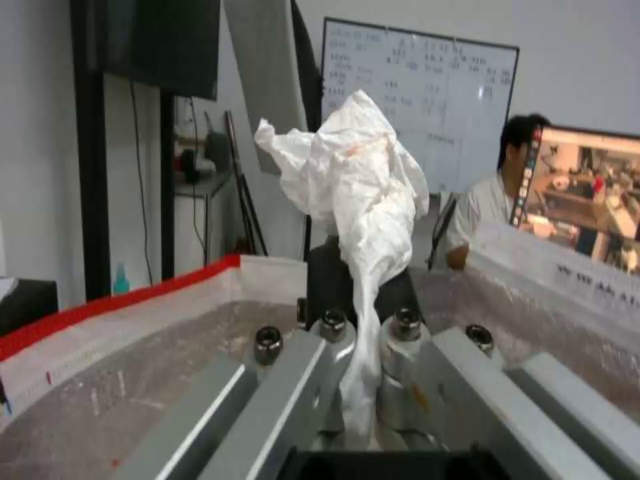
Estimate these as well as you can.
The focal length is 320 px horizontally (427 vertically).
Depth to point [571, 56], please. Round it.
Roughly 2.6 m.
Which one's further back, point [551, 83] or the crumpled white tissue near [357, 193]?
I'd go with point [551, 83].
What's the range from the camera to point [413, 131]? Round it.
Estimated at 2.7 m.
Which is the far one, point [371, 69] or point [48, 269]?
Point [371, 69], it's more distant.
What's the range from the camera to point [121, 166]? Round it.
That's 1.0 m.
